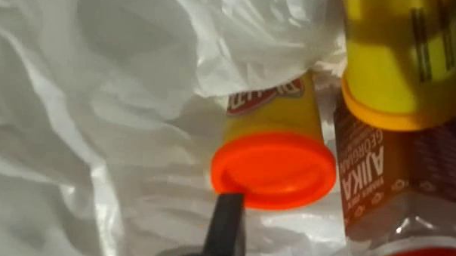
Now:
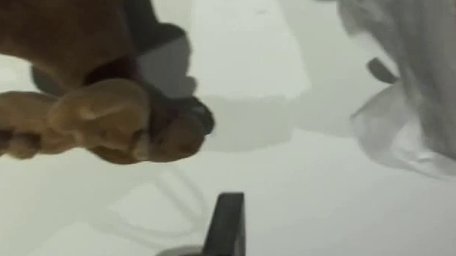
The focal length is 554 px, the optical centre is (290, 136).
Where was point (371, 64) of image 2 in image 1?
hidden
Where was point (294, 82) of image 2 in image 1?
hidden
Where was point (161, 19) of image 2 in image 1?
out of view
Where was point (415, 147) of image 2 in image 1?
out of view
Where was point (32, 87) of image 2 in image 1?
out of view
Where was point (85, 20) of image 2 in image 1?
out of view
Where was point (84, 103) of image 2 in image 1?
out of view
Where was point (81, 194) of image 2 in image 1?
out of view
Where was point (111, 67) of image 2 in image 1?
out of view
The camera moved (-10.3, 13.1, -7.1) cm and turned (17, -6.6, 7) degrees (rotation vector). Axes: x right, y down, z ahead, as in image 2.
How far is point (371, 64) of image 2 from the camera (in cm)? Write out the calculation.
Same point in image 1: hidden, so can't triangulate
Depth ≈ 35.2 cm
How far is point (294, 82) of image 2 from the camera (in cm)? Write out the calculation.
Same point in image 1: hidden, so can't triangulate
Depth ≈ 35.9 cm
